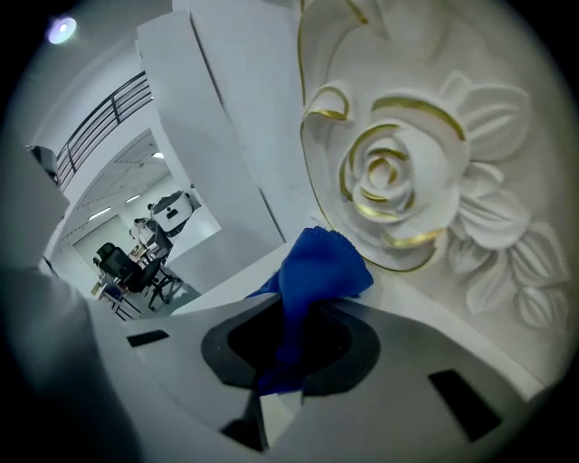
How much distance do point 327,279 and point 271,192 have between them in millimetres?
432

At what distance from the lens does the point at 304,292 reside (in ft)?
0.297

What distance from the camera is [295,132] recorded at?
17.4cm

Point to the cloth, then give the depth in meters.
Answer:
[316, 267], 0.099 meters

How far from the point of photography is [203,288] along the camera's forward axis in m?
0.671

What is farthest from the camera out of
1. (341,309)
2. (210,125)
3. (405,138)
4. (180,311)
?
(210,125)

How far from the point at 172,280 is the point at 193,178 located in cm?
226.9

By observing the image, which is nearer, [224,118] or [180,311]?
[180,311]

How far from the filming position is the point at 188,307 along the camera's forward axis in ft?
0.891

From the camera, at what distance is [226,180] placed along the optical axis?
53.7 cm

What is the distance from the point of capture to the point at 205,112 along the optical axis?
0.388 metres

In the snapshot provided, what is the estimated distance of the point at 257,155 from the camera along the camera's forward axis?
15.55 inches

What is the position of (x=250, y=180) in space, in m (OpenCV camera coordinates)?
(-0.187, -0.217, 0.581)

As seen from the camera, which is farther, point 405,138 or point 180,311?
point 180,311

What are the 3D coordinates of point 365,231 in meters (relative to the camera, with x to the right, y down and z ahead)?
(0.056, 0.002, 0.095)

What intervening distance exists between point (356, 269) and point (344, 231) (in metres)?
0.037

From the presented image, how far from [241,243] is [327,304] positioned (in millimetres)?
664

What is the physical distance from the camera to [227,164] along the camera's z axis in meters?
0.512
